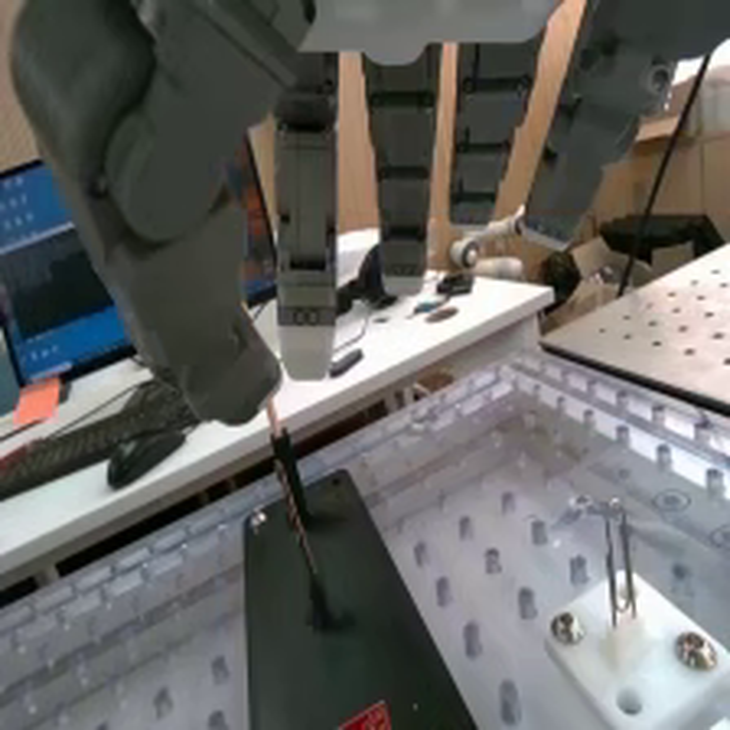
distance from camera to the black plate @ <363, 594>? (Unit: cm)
Around 19.1cm
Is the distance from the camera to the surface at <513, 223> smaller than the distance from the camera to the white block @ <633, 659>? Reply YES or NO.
NO
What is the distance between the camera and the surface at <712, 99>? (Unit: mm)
Around 2212mm
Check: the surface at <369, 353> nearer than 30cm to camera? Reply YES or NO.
NO
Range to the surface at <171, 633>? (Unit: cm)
Around 22.4cm
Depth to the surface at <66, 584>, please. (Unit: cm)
Around 29.1cm
